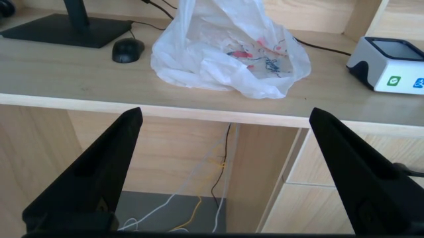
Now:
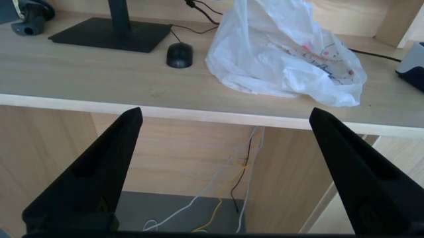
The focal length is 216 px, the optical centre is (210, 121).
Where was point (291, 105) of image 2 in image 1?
[222, 98]
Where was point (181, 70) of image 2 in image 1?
[124, 65]
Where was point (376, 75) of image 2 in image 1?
[328, 70]
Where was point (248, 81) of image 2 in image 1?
[181, 75]
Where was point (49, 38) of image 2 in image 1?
[0, 33]
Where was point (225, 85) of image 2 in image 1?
[161, 79]
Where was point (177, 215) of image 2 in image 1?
[157, 213]
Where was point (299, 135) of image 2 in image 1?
[261, 132]
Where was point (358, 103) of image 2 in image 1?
[283, 95]
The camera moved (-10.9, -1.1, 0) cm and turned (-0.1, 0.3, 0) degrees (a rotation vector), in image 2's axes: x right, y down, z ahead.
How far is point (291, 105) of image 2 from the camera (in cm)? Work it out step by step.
Match in image 1: (222, 98)
Lens distortion: small
Corrected for the turn = (222, 98) rotated by (0.1, -0.3, 0) degrees = (221, 98)
Parallax in x = 221 - 291 = -70 px
Pixels from centre = 221 - 210 = 11 px
Depth = (focal length × move right - pixels from centre × move ahead) / parallax = (216 × (-10.9) - 11 × 0) / (-70) = (-2354.4 - 0) / (-70) = -2354.4 / (-70) = 33.6 cm
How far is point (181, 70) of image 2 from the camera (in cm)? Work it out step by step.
Match in image 1: (124, 65)
Lens distortion: small
Corrected for the turn = (124, 65) rotated by (0.1, -0.3, 0) degrees = (123, 64)
Parallax in x = 123 - 181 = -58 px
Pixels from centre = 123 - 210 = -87 px
Depth = (focal length × move right - pixels from centre × move ahead) / parallax = (216 × (-10.9) - (-87) × 0) / (-58) = (-2354.4 - 0) / (-58) = -2354.4 / (-58) = 40.6 cm
